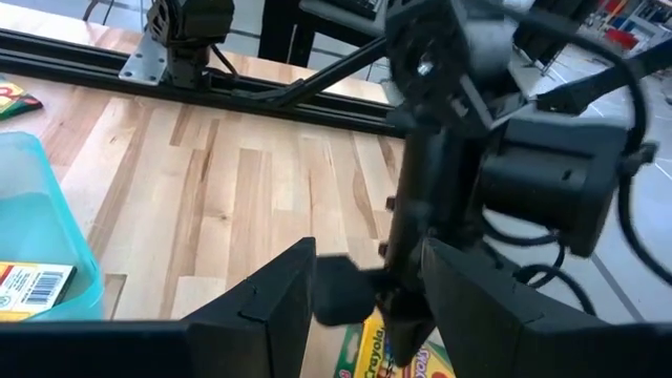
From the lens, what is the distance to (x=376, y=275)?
252 millimetres

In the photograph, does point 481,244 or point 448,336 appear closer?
point 448,336

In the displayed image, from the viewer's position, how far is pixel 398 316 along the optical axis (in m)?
0.250

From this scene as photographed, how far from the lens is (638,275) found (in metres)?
1.909

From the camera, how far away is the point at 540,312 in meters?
0.061

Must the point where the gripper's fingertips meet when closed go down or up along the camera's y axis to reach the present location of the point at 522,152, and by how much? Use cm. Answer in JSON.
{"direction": "up", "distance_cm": 4.2}

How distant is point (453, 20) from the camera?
186 mm

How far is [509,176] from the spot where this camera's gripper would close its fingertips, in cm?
12.9

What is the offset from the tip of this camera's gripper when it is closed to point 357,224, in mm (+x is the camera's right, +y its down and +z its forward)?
(13, 22, 323)

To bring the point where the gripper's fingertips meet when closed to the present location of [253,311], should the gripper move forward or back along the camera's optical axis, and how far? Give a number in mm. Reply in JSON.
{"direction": "back", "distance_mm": 48}

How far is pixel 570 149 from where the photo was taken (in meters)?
0.184

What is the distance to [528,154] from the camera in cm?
19.6

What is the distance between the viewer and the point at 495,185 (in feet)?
0.672

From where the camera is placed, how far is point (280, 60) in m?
0.859

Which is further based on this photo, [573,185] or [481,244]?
[481,244]

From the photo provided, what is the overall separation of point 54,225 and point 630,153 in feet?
1.473

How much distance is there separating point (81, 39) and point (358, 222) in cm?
50.6

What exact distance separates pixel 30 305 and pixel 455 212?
0.327 meters

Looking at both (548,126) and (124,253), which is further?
(124,253)

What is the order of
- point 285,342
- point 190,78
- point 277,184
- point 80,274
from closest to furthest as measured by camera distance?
point 285,342 < point 80,274 < point 277,184 < point 190,78

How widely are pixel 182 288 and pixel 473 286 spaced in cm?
30.6

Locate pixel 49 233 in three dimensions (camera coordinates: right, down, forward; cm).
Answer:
(-26.8, 3.8, 31.1)

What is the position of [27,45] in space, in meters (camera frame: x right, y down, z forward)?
(-0.421, -0.198, 0.456)

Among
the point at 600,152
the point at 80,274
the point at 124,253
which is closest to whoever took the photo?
the point at 600,152

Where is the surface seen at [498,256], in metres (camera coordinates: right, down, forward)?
(0.111, 0.045, 0.236)

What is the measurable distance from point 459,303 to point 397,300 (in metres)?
0.177

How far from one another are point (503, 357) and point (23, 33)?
0.661 m
